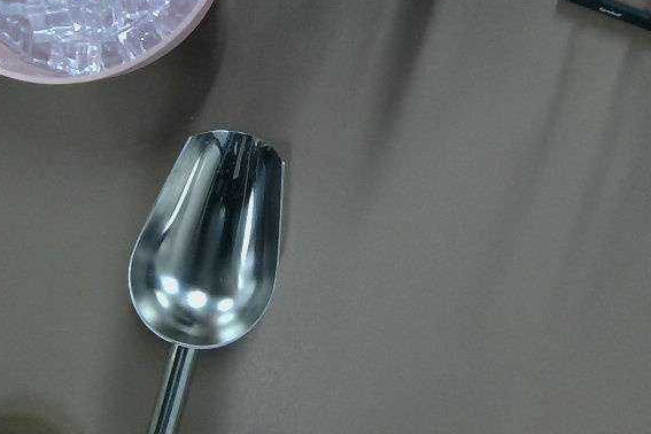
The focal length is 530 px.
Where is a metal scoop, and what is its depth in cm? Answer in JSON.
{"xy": [206, 253], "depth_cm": 36.5}
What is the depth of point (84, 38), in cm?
32.4
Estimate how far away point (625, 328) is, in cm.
38.4
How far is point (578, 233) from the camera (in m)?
0.384
